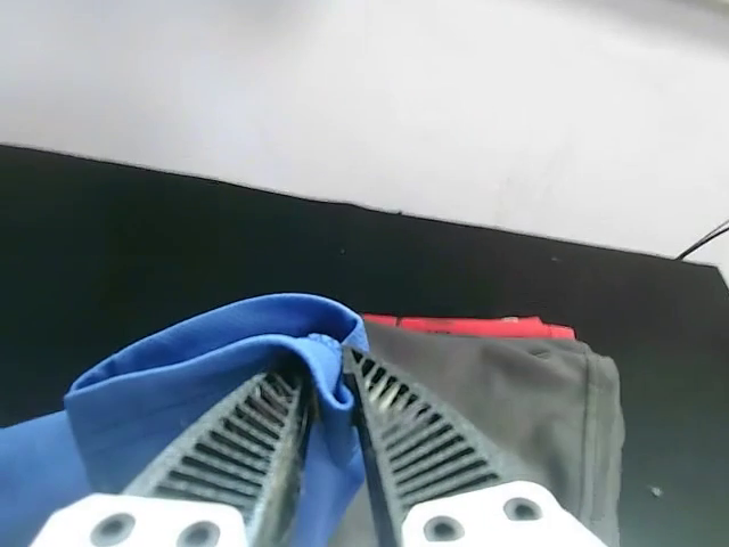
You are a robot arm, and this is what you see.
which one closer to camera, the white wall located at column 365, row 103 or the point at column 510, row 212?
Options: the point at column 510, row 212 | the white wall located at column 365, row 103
the white wall located at column 365, row 103
